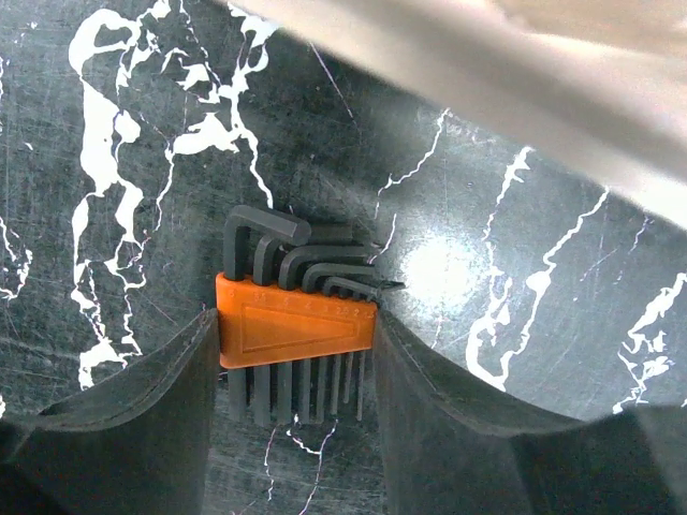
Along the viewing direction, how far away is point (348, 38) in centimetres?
12.2 cm, roughly.
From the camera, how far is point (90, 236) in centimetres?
About 14.1 cm.
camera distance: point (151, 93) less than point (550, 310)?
yep
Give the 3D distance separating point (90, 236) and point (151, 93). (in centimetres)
~4.9 cm
